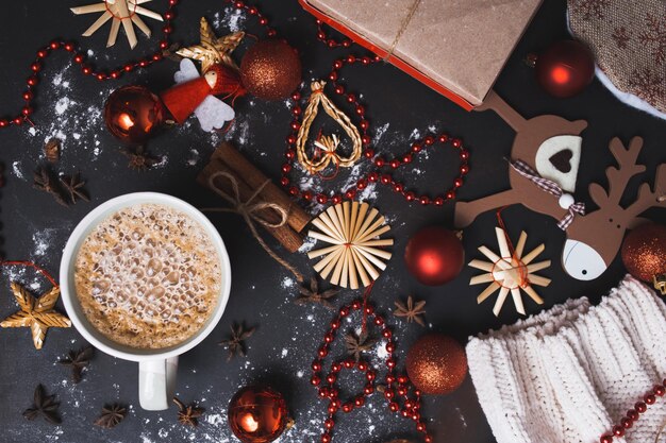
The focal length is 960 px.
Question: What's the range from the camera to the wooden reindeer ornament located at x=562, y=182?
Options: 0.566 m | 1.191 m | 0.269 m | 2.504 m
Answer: 0.566 m

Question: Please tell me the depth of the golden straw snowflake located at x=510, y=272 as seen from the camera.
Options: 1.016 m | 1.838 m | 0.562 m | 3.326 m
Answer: 0.562 m

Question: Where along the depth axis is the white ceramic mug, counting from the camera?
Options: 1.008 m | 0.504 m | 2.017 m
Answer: 0.504 m

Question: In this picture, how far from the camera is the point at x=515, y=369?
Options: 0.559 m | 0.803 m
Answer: 0.559 m

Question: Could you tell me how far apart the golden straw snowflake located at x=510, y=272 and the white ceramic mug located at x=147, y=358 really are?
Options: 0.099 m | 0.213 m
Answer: 0.213 m

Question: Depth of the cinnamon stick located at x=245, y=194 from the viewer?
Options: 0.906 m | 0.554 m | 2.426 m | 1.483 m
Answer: 0.554 m

